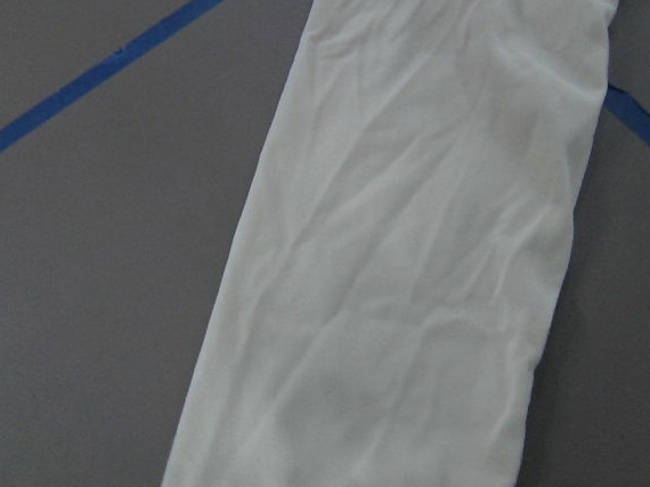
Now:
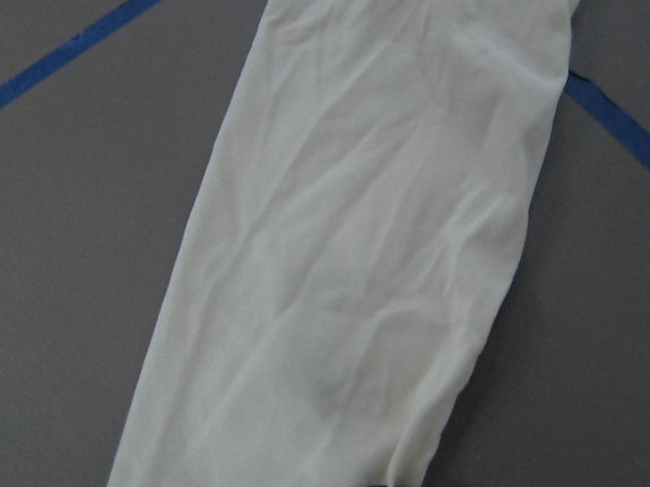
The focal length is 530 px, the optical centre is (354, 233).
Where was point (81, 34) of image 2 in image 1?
[125, 48]
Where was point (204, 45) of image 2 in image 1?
[246, 58]
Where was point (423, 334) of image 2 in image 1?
[471, 341]
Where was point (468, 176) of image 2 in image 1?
[511, 185]
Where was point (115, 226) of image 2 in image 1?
[163, 235]
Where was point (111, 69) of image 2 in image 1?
[155, 81]
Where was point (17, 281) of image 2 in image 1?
[67, 289]
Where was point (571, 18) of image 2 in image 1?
[608, 30]
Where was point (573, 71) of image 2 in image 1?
[610, 82]
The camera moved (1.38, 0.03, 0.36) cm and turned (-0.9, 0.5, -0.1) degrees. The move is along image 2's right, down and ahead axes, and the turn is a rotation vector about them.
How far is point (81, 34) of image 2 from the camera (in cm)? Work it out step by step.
Match in image 1: (125, 48)
Lens distortion: small
Without the rotation = (125, 48) rotated by (0.9, -0.5, 0.1) degrees = (119, 37)
Disparity in x = 119 - 81 = 38 px
Pixels from centre = 119 - 354 = -235 px
Depth = (focal length × move right - pixels from centre × move ahead) / disparity = (530 × 1.38 - (-235) × 0.36) / 38 = (731.4 - (-84.6)) / 38 = 816 / 38 = 21.5 cm
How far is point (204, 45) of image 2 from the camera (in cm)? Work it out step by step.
Match in image 1: (246, 58)
Lens distortion: small
Without the rotation = (246, 58) rotated by (0.9, -0.5, 0.1) degrees = (241, 48)
Disparity in x = 241 - 204 = 37 px
Pixels from centre = 241 - 354 = -113 px
Depth = (focal length × move right - pixels from centre × move ahead) / disparity = (530 × 1.38 - (-113) × 0.36) / 37 = (731.4 - (-40.68)) / 37 = 772.08 / 37 = 20.9 cm
